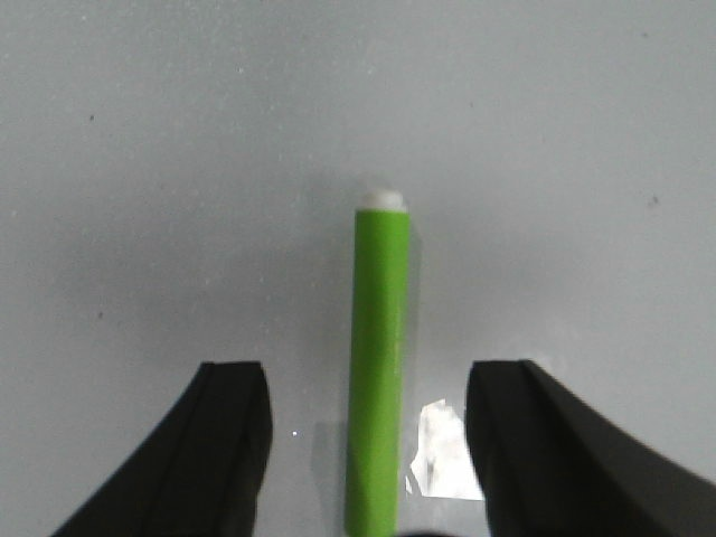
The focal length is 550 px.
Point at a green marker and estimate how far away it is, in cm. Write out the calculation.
Pixel: (382, 218)
Endpoints: (351, 363), (400, 364)
Span in pixels = √((400 − 351)² + (364 − 363)²) = 49 px
Real span ≈ 1.5 cm
Distance from the camera = focal length × real span ÷ span in pixels = 550 × 1.5 ÷ 49 = 16.8 cm
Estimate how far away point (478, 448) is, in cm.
10.4
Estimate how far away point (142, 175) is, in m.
0.173
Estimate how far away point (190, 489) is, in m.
0.077
